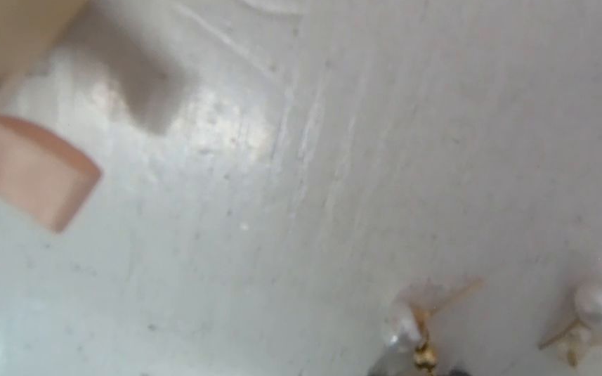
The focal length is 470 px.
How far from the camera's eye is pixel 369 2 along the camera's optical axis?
0.202ft

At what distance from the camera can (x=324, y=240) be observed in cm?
8.2

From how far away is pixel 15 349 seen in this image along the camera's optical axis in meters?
0.103

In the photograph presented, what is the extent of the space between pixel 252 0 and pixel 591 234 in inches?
2.55

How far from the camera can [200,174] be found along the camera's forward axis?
0.078 m

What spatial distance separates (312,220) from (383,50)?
0.029 meters

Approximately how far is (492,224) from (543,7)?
0.034 metres

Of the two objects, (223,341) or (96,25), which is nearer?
(96,25)

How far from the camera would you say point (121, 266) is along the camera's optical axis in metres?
0.089

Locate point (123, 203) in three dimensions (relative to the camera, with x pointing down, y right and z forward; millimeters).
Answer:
(2, -28, 83)

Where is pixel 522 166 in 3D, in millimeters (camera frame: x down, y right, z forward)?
(-3, 35, 71)

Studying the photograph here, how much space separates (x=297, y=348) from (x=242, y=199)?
0.104ft

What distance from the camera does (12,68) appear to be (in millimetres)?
68

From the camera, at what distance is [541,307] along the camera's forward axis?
8.3 cm

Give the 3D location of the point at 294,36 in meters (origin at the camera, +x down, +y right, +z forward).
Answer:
(-0.020, 0.000, 0.065)

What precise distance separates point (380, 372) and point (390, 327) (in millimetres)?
11

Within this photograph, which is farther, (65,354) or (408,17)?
(65,354)

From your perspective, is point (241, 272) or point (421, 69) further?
point (241, 272)

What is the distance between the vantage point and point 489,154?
2.77 inches

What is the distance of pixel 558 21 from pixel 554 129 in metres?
0.016

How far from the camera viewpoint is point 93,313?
3.78 inches
